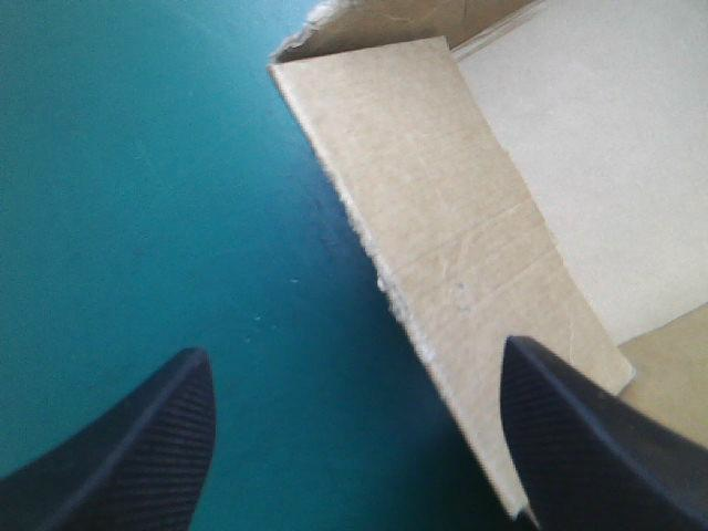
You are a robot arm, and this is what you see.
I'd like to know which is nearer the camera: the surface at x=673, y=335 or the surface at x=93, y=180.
the surface at x=673, y=335
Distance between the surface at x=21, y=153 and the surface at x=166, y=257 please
around 10.5 centimeters
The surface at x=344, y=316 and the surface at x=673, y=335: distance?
around 16.0 centimeters
